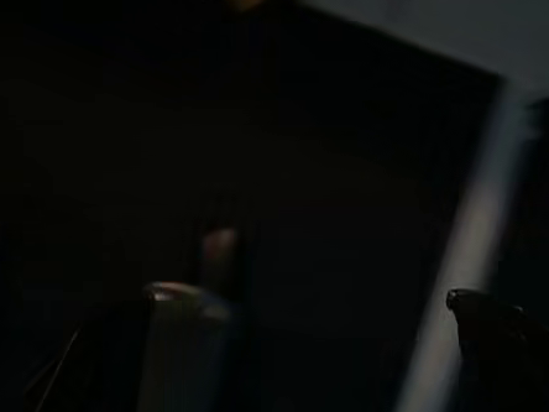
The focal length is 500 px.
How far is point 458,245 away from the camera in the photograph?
2.278ft

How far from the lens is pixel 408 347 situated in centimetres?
68.2

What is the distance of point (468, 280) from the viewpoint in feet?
2.271

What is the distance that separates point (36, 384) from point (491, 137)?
0.726 m

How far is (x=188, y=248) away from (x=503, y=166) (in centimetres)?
44.5

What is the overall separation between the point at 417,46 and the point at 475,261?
303 mm

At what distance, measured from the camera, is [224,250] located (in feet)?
2.130

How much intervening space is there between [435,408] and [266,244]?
0.328 m

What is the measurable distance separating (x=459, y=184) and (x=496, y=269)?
12.7cm

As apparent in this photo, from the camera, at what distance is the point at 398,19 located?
696 millimetres

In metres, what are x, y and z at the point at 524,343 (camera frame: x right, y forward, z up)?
(0.041, 0.083, -0.023)

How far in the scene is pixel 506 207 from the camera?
0.703 metres

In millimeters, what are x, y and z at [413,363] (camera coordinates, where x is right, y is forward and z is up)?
(189, 682, -215)

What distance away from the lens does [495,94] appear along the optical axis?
28.02 inches

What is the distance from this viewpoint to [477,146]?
70.4cm

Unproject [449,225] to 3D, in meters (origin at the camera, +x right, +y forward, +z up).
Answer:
(0.238, 0.694, -0.028)

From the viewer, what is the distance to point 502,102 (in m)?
0.712
